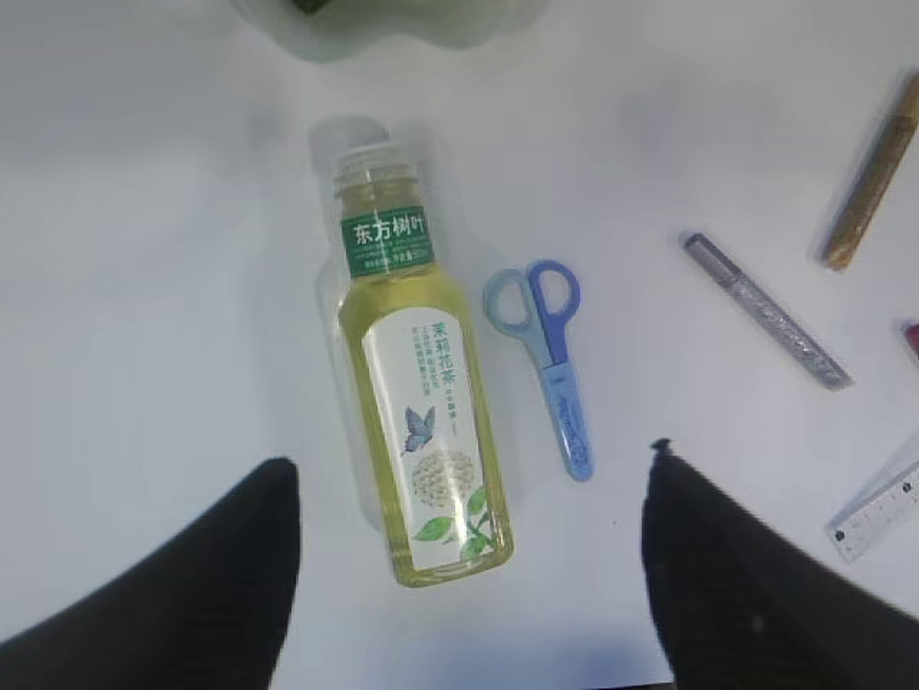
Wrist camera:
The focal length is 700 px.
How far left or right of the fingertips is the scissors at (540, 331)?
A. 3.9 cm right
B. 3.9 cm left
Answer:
A.
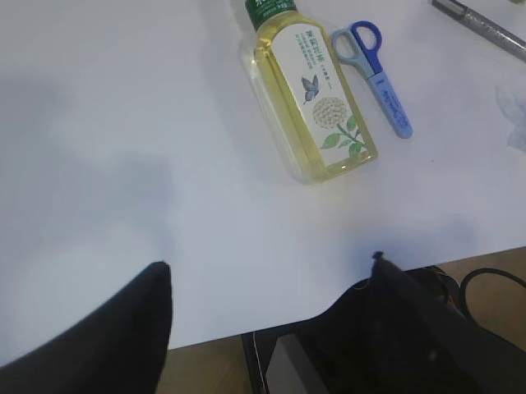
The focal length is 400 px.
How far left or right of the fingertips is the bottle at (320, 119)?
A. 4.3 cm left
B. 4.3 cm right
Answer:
B.
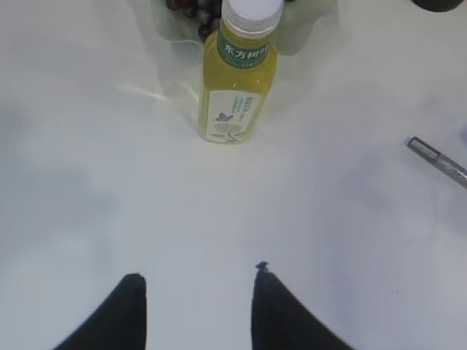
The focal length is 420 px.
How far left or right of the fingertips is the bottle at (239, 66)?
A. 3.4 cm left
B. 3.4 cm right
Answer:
B.
